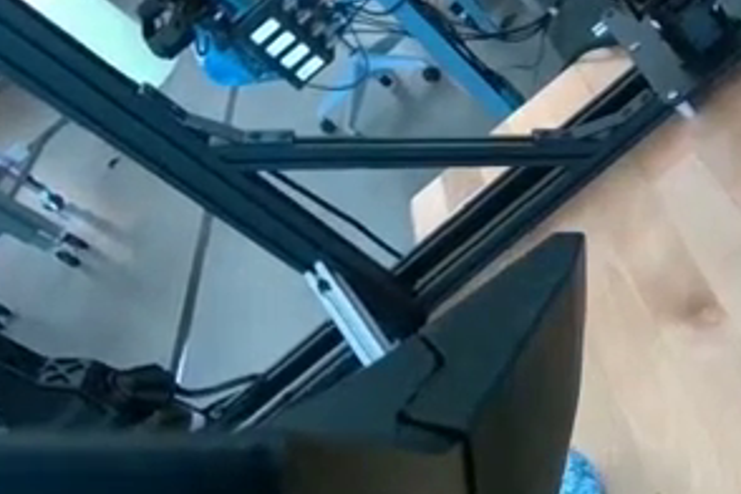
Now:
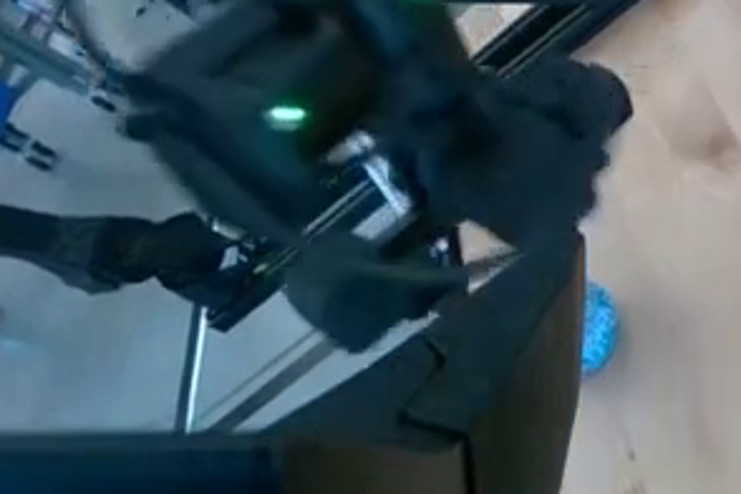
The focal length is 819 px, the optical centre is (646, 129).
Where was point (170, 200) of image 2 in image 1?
[133, 352]
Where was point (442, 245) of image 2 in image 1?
hidden
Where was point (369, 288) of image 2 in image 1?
hidden
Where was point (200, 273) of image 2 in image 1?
hidden
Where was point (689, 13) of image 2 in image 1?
[665, 172]
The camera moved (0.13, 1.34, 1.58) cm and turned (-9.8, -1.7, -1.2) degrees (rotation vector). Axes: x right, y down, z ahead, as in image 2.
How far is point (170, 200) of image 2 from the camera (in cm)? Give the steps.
Same point in image 1: (133, 352)
Lens distortion: small
With the camera's turn undone = (133, 352) rotated by (9.8, 1.7, 1.2) degrees = (178, 194)
Shift in x = 178 − 170 = 8 px, too small to triangulate
Depth by eye ≈ 310.0 cm
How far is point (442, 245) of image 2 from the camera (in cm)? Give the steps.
Same point in image 1: hidden, so can't triangulate
Depth by eye ≈ 38.1 cm
